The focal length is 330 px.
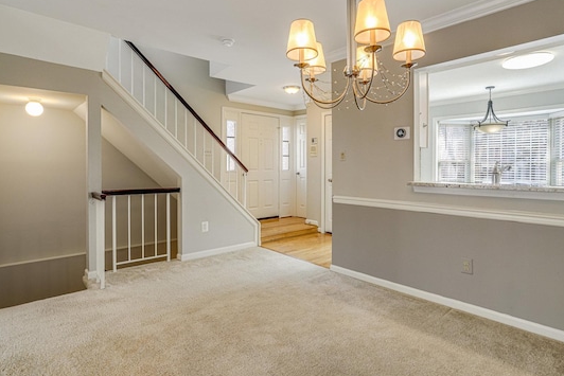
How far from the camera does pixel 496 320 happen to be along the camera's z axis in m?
2.47

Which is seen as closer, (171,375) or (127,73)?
(171,375)

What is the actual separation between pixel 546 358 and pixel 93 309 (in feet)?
10.4

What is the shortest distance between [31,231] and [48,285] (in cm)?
73

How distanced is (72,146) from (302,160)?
3929mm

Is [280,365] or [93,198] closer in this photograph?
[280,365]

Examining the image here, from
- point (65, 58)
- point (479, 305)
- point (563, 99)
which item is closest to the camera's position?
point (479, 305)

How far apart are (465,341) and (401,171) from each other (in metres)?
1.43

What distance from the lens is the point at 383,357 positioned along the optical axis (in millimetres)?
2002

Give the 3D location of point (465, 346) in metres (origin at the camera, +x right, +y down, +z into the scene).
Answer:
(1.18, 1.02, 2.13)

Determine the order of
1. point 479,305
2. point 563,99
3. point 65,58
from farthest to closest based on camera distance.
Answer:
point 563,99 > point 65,58 > point 479,305

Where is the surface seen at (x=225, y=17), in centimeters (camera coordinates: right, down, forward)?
(-48, -144, 269)

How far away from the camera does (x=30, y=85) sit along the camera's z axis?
2.96m

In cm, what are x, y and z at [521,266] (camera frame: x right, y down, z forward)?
(173, 56, 237)

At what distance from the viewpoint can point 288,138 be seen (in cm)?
663

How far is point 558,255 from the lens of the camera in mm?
2198

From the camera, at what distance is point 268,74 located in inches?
171

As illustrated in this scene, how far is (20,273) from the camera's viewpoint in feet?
13.4

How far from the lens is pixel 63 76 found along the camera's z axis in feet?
10.2

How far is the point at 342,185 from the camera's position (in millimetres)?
3533

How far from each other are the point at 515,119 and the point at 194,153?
16.1 feet

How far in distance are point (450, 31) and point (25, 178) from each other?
4.94m

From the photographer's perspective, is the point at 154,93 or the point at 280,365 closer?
the point at 280,365
